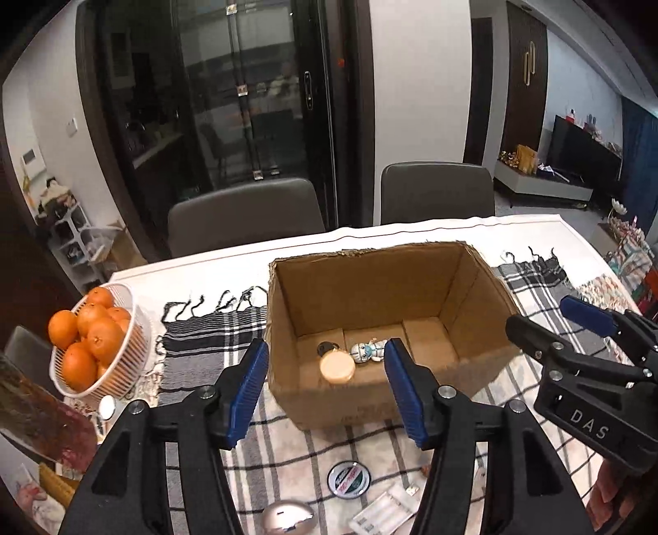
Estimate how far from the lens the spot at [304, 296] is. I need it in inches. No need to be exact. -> ~12 inches
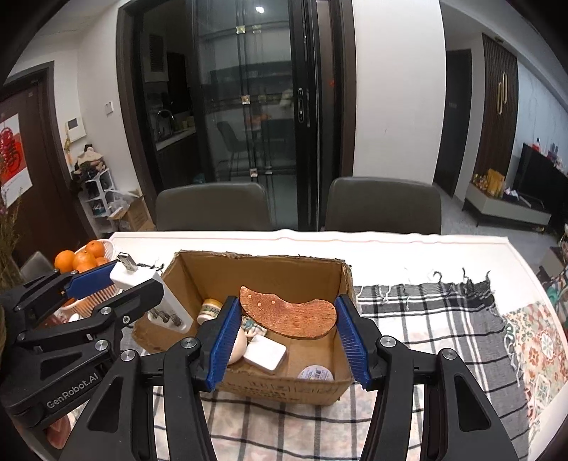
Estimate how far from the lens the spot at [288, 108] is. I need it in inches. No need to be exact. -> ~45 inches
